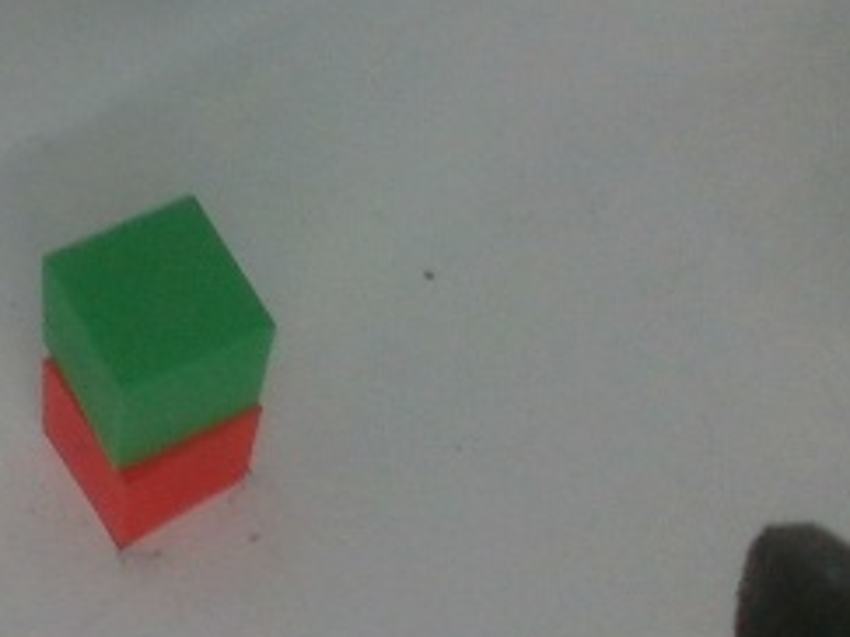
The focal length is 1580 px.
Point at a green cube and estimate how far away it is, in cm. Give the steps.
Location: (155, 320)
Endpoints: (109, 234), (206, 428)
Apparent size = √((206 − 109)² + (428 − 234)²) = 217 px
Actual size ≈ 6.5 cm
Depth = focal length × actual size / apparent size = 1580 × 6.5 / 217 = 47.3 cm
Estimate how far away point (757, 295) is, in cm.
57.6
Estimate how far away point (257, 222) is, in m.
0.58
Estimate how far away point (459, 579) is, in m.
0.51
